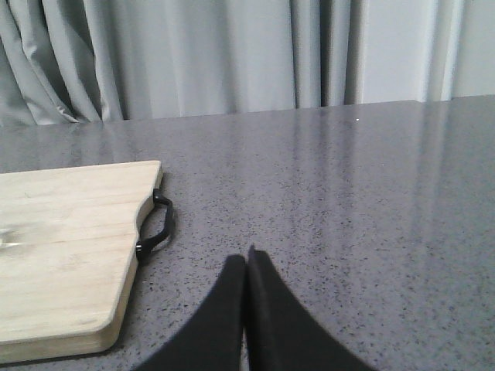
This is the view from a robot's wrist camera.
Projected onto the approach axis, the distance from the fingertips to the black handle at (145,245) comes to 15.5 cm.
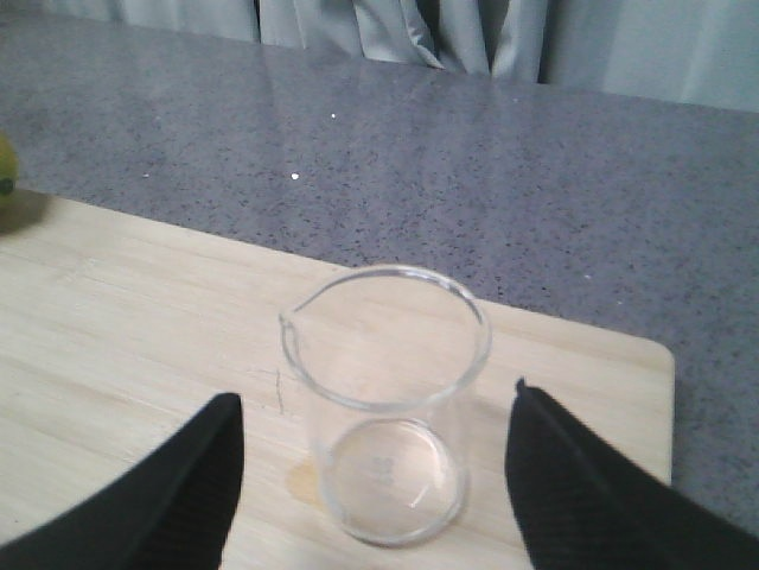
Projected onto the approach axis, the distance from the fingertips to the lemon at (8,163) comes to 18.1 cm.
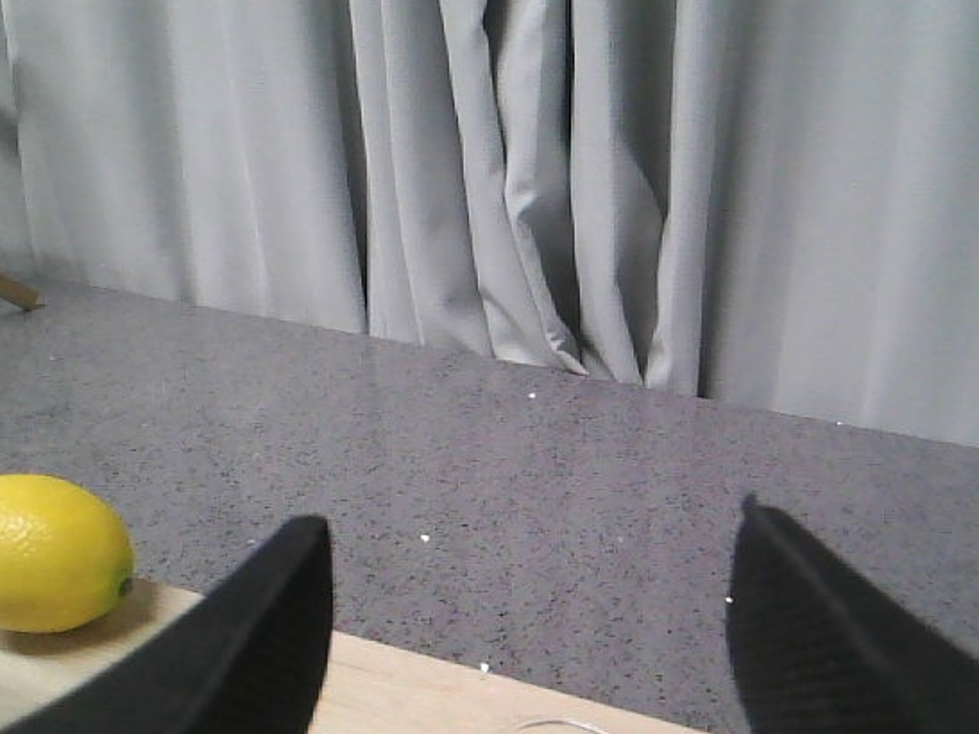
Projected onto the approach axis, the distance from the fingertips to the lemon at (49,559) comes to 20.6 cm.
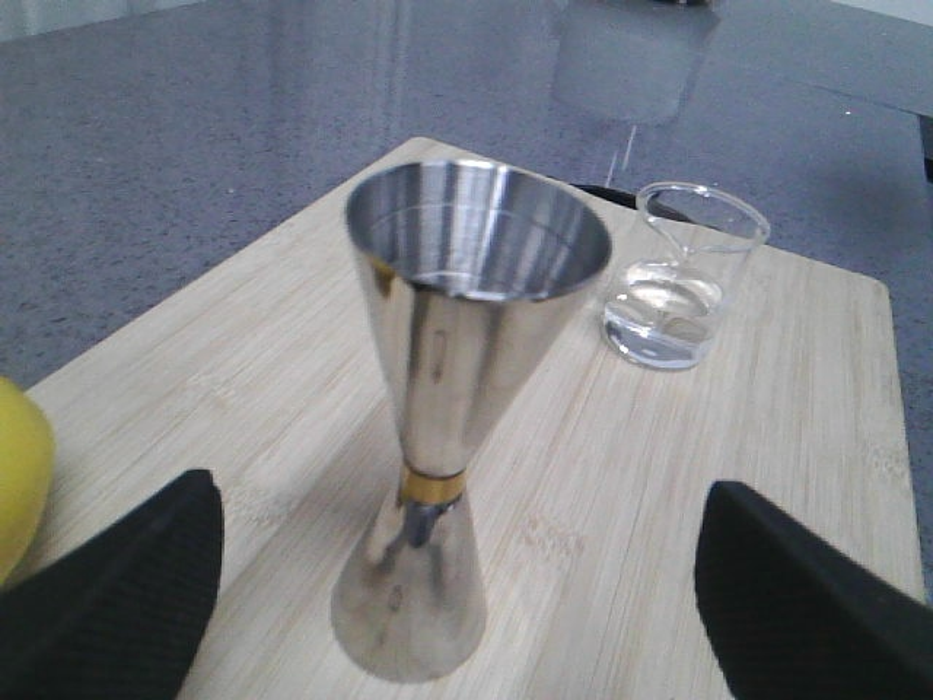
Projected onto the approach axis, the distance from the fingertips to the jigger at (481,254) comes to 3.9 cm.
